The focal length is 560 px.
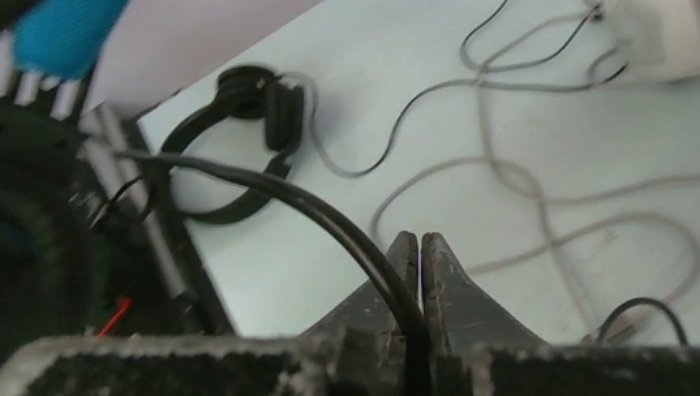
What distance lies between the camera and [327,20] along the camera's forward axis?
2.291 feet

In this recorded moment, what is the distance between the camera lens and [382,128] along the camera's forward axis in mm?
548

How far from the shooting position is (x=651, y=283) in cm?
36.2

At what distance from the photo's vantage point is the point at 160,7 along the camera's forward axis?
28.67 inches

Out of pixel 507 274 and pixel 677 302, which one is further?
pixel 507 274

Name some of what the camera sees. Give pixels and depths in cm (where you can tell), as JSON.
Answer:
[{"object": "slim headphones", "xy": [282, 113], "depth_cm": 52.8}, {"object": "black cable", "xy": [296, 206]}]

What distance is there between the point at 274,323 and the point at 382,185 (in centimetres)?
14.9

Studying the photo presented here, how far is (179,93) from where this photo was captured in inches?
30.20

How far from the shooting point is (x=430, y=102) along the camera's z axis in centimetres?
54.5

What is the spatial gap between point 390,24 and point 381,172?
22.3cm

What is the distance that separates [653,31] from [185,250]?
44.8 cm

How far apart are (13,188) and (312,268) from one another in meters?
0.27

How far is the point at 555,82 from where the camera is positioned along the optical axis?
1.637ft

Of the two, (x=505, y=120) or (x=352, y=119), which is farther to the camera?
(x=352, y=119)

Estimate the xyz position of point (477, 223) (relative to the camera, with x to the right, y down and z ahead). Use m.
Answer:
(0.103, 0.020, 0.444)

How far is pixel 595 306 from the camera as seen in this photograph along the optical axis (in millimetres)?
368

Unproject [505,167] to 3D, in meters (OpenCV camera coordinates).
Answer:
(0.133, -0.026, 0.465)

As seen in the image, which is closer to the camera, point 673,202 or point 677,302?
point 677,302
